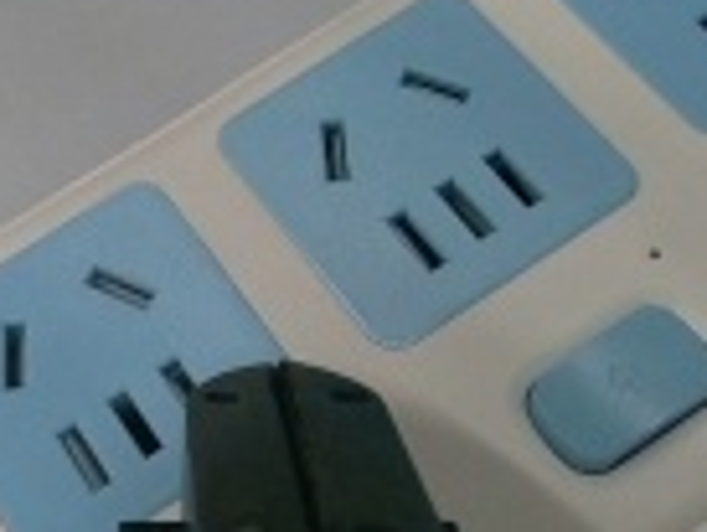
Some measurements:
- For my depth test, please say which of the spot at pixel (2, 193) and the white power strip at (508, 245) is the farther object. Use a full sentence.
- Between the spot at pixel (2, 193) and the white power strip at (508, 245), the one lying at greater depth is the spot at pixel (2, 193).
- Could you figure out which of the spot at pixel (632, 147) and the spot at pixel (23, 18) is farther away? Use a full sentence.
- From the camera's viewpoint, the farther of the spot at pixel (632, 147) and the spot at pixel (23, 18) is the spot at pixel (23, 18).
- distance the spot at pixel (23, 18) and the white power strip at (508, 245)
Measure in centimetres. Roughly is fine. Use a full sentence.
- The segment joining the spot at pixel (23, 18) and the white power strip at (508, 245) has a length of 9 cm.
